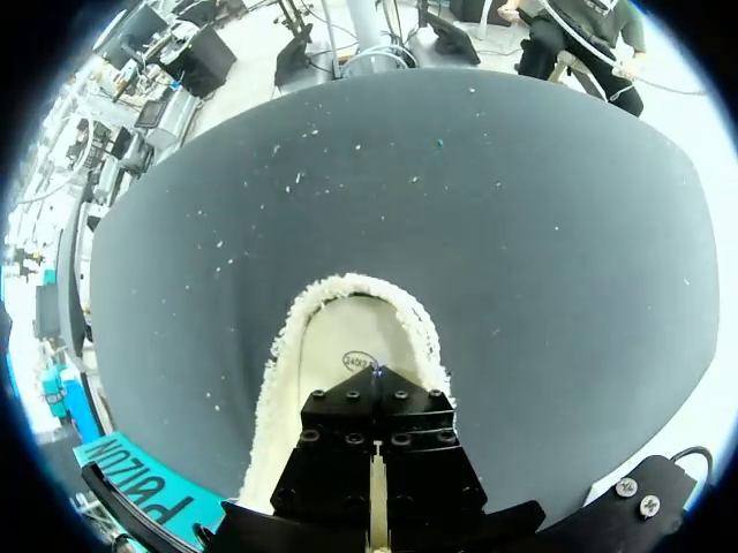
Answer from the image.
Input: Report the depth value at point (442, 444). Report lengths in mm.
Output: 65 millimetres
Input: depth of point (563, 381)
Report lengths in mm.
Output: 117 millimetres
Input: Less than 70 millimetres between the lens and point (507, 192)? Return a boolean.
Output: false
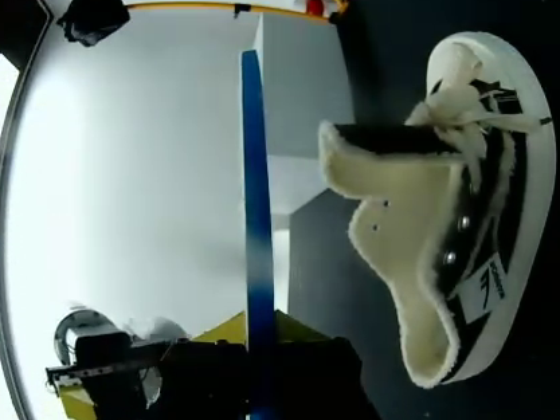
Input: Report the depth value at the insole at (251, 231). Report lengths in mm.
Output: 89 millimetres
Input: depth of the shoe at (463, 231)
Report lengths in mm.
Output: 119 millimetres
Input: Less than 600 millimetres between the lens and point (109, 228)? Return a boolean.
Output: false
